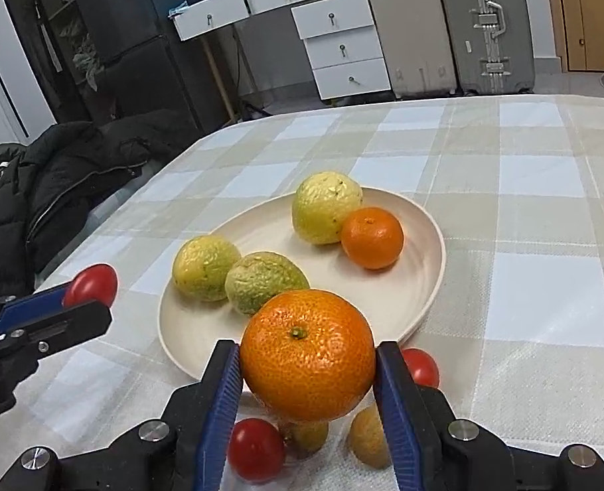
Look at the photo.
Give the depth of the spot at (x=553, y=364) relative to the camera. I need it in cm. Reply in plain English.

The spot at (x=553, y=364) has a depth from the camera of 20.4 cm.

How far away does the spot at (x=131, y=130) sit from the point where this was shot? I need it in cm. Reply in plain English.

The distance from the camera to the spot at (x=131, y=130) is 107.0 cm.

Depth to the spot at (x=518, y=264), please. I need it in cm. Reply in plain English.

The estimated depth of the spot at (x=518, y=264) from the camera is 27.8 cm.

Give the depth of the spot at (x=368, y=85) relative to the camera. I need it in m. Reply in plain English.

The estimated depth of the spot at (x=368, y=85) from the camera is 2.046 m.

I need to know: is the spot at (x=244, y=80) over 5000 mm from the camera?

no

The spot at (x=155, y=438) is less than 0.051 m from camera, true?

no

